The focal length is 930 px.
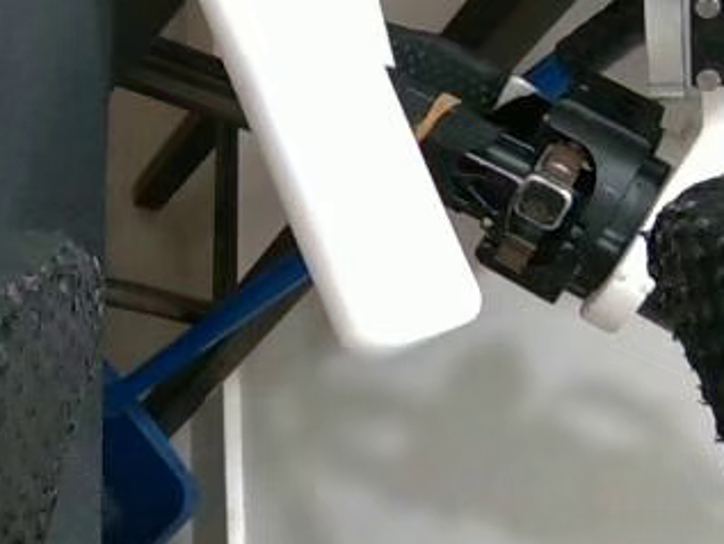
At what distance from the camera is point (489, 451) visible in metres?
0.639

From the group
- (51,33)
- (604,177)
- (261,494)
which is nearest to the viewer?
(51,33)

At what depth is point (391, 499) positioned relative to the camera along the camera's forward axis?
72.6cm

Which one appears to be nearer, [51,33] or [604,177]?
[51,33]

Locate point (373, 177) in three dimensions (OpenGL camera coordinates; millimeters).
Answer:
(3, 24, -238)

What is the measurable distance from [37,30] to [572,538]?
0.483 metres

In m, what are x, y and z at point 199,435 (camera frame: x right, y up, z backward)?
(-0.158, -0.158, -0.913)

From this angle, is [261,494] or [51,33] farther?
[261,494]

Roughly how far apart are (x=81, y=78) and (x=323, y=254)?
0.082 meters

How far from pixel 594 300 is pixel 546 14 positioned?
10.24 inches

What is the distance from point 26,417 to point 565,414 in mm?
538

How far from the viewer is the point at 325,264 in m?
0.242

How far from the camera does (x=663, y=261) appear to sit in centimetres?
10.4

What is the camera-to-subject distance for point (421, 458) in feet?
2.298

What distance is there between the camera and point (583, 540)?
0.562m

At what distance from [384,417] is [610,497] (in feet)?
0.756

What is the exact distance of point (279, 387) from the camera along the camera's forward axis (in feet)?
2.807

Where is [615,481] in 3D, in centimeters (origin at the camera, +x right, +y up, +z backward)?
(14.5, -11.9, -55.0)

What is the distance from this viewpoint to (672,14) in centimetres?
22.6

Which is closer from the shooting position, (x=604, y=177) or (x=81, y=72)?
(x=81, y=72)

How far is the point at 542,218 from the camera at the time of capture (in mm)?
255

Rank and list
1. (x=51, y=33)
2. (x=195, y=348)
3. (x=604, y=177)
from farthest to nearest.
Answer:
(x=195, y=348), (x=604, y=177), (x=51, y=33)

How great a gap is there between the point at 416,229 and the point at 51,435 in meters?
0.165
